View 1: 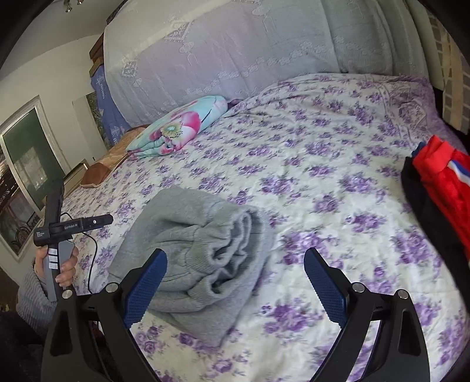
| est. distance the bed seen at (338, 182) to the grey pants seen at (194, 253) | 28 cm. |
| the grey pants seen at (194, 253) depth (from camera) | 17 cm. |
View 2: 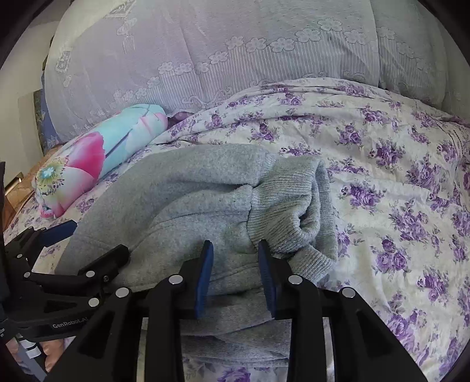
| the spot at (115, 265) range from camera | 10 cm. |
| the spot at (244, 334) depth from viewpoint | 9 cm. |
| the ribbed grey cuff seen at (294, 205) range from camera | 11 cm. |
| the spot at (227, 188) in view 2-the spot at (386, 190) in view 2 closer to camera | The spot at (227, 188) in view 2. |
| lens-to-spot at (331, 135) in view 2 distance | 26 cm. |
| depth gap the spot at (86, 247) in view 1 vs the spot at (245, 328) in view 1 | 19 cm. |
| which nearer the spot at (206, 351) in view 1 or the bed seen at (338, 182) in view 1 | The spot at (206, 351) in view 1. |
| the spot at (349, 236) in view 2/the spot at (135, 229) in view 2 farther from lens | The spot at (349, 236) in view 2. |
